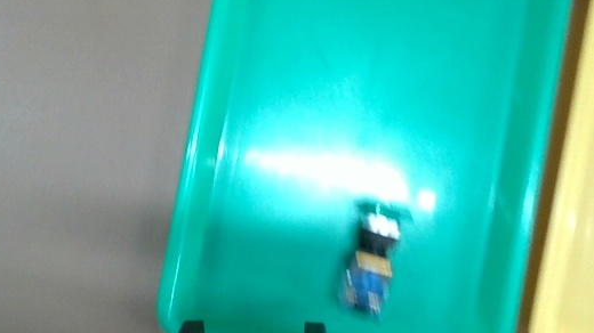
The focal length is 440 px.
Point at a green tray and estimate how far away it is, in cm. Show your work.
Location: (382, 56)
Opposite edges: (195, 109), (541, 170)
Size in pixels = sqrt((541 - 195)^2 + (170 - 109)^2) = 351 px
Physical size ≈ 24.7 cm
Depth = focal length * physical size / size in pixels = 440 * 24.7 / 351 = 31.0 cm
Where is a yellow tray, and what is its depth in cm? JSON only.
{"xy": [591, 306], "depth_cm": 32.8}
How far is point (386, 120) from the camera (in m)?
0.335
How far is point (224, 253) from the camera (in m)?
0.334
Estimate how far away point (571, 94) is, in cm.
31.9
